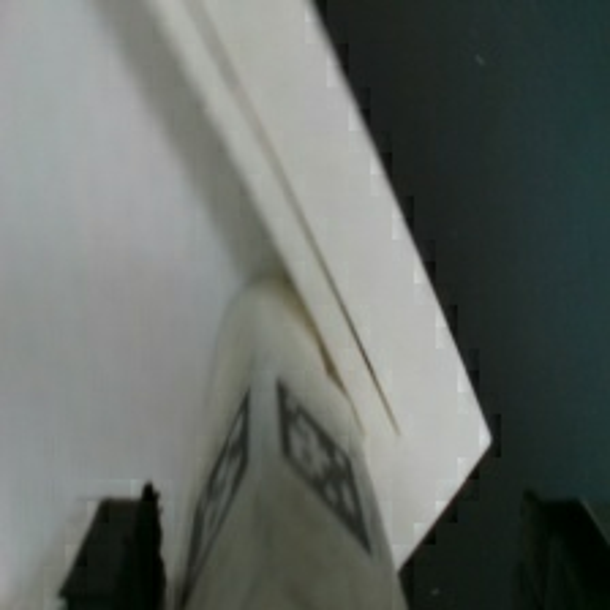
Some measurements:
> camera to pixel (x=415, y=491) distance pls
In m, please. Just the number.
0.124
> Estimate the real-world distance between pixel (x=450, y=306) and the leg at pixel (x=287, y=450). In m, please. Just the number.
0.091
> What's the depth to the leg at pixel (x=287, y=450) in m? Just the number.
0.075
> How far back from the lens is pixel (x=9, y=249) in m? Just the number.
0.123
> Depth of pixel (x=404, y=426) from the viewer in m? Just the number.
0.121
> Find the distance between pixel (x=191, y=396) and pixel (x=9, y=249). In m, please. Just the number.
0.056
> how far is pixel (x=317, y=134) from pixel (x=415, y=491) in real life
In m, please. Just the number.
0.064
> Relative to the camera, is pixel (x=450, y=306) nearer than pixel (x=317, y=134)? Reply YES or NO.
NO
